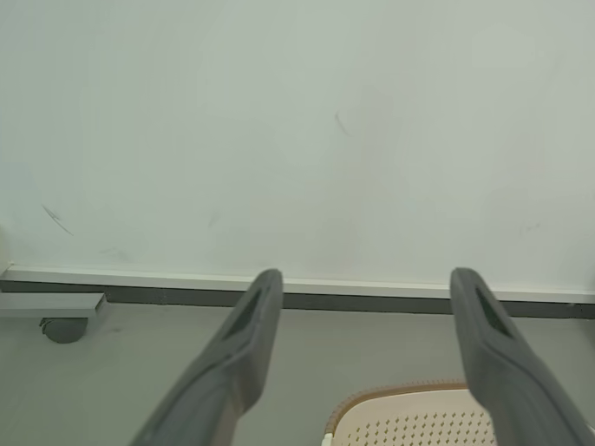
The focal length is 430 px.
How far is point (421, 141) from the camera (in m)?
0.641
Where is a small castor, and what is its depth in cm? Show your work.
Position in the image: (62, 329)
Opposite edges: (42, 330), (85, 330)
Span in the image = 85 − 42 = 43 px
True span ≈ 6.0 cm
Depth = focal length × true span ÷ span in the image = 430 × 6.0 ÷ 43 = 60.0 cm
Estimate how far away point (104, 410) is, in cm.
56.1
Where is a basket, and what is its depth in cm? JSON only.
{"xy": [408, 440], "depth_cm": 52.6}
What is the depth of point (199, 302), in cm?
74.6
